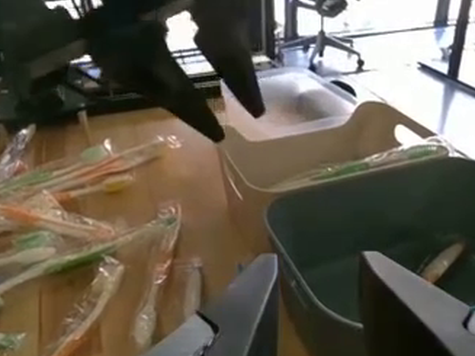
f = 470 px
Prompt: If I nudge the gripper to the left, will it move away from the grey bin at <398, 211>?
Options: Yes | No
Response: Yes

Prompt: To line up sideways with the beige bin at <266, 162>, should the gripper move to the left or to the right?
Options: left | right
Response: left

